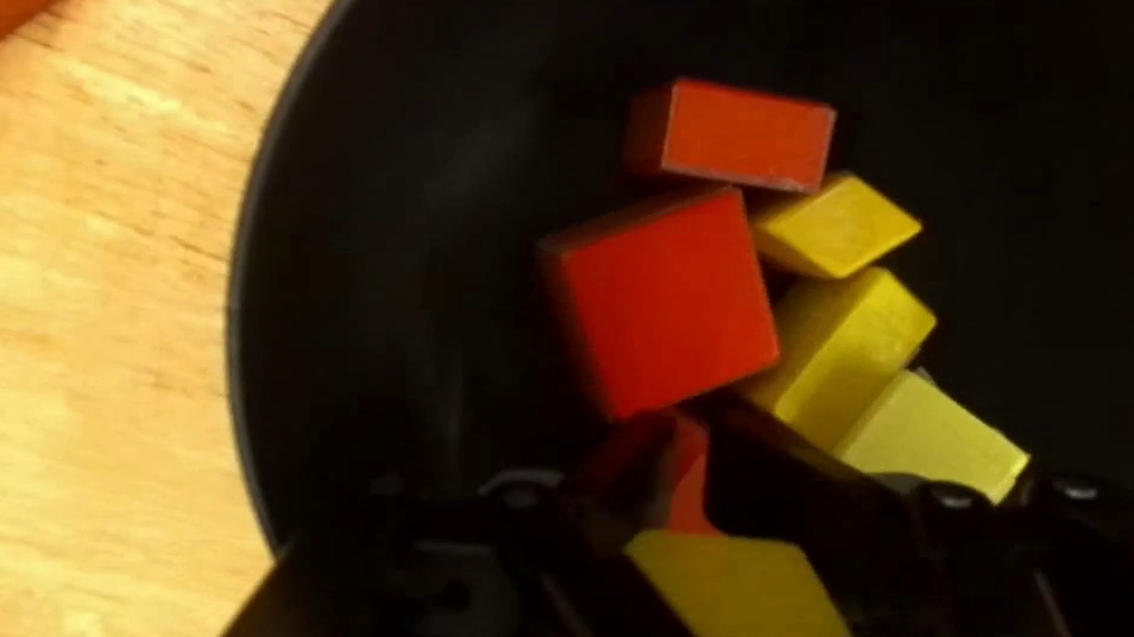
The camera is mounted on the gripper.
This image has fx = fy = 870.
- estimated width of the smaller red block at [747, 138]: 1.7 cm
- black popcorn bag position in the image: Can't see any black popcorn bag
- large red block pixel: [662, 298]
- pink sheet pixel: Pink sheet not found
